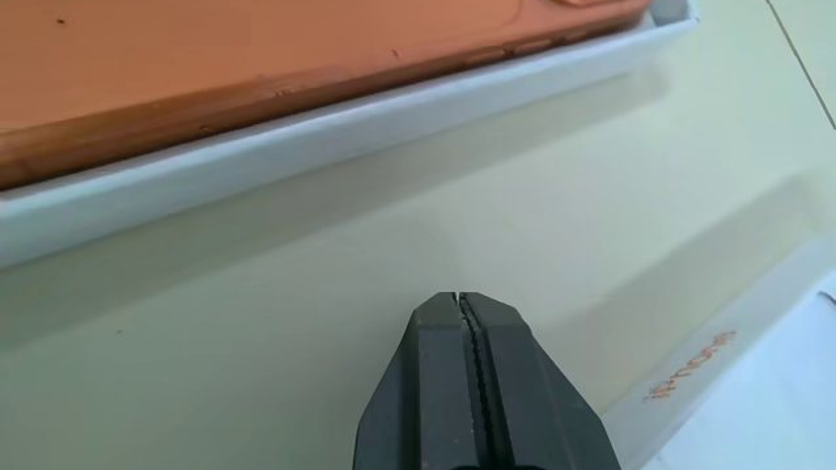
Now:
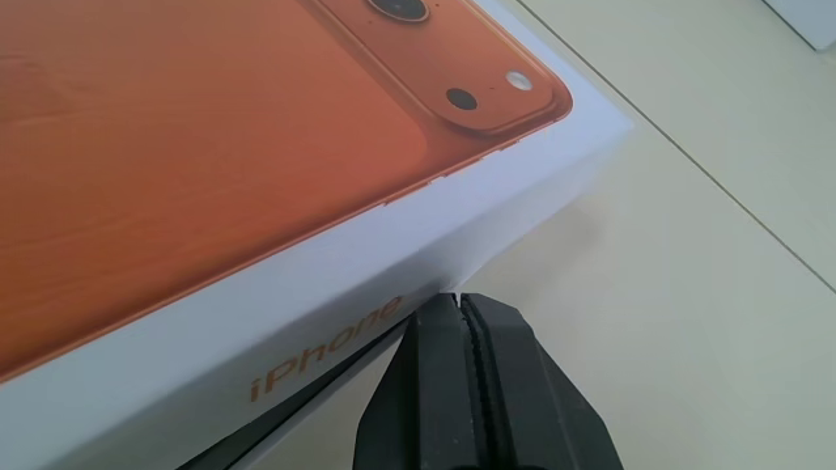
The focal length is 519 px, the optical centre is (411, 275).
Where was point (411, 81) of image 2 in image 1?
out of view
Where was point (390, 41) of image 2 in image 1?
out of view
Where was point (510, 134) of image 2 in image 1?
moved
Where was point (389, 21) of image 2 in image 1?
out of view
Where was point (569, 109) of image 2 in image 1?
moved
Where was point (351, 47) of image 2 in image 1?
out of view
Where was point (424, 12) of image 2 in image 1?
out of view
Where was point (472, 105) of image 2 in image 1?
moved
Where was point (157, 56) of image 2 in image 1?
out of view
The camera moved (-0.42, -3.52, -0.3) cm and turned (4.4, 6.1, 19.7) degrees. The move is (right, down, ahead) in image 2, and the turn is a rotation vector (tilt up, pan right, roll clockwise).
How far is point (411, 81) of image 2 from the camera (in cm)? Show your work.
In image 1: out of view, so can't triangulate
Estimated depth ≈ 10.1 cm
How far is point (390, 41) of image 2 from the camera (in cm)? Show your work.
In image 1: out of view, so can't triangulate
Estimated depth ≈ 10.7 cm
